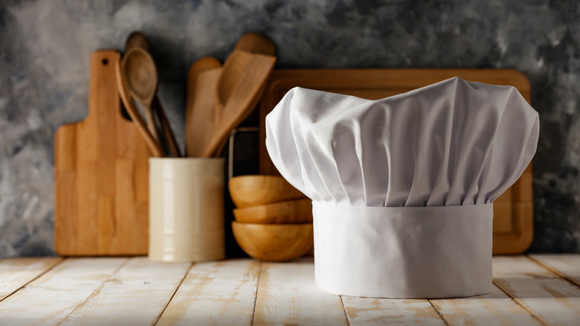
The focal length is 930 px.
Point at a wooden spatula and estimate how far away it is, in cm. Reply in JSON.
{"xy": [237, 94], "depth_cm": 132.3}
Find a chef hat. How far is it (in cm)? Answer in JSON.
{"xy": [404, 182], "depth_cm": 103.3}
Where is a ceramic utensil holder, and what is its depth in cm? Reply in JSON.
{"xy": [187, 209], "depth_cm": 131.4}
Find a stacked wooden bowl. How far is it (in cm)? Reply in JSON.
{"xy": [271, 218], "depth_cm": 127.3}
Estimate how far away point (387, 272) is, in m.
1.052
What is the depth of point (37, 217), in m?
1.383
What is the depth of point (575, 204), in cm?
140.9
